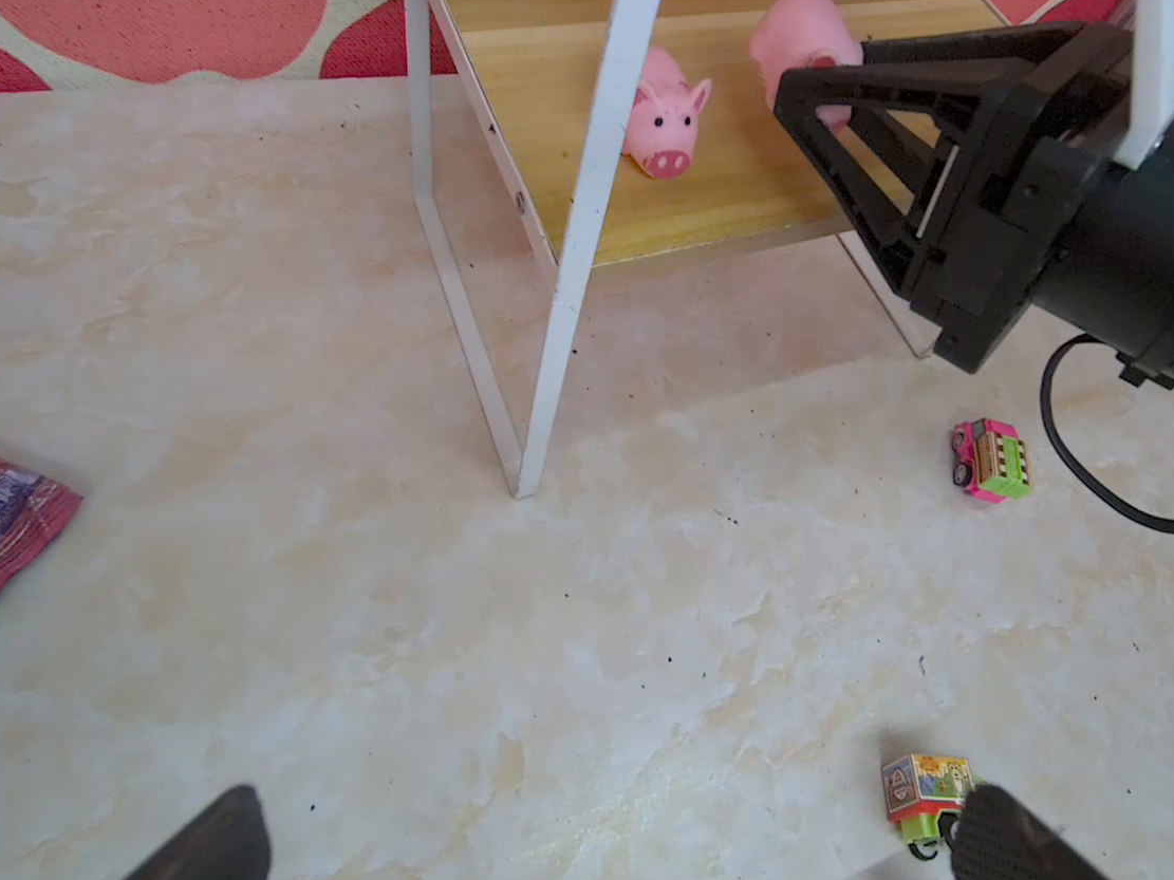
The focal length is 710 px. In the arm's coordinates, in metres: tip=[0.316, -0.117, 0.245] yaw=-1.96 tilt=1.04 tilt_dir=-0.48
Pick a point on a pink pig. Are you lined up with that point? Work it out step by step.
Pink pig: at (663, 129)
Going straight down, the gripper lands at: (516, 874)
Offset right in the picture ~ 0.028 m
Offset up in the picture ~ 0.206 m
Picture right, in the arm's axes = (cos(yaw), sin(yaw)) = (cos(-1.96), sin(-1.96)) = (-0.379, -0.925)
Picture up, in the arm's axes = (-sin(yaw), cos(yaw)) = (0.925, -0.379)
Move = offset right * picture right + offset up * picture up = 0.028 * (-0.379, -0.925) + 0.206 * (0.925, -0.379) = (0.180, -0.104) m
Target = tip + move = (0.316, -0.117) + (0.180, -0.104) = (0.496, -0.221) m
Length of the move = sqrt(0.180**2 + (-0.104)**2) = 0.208 m
Lined up (within 0.02 m)? 0.208 >= 0.02, so no
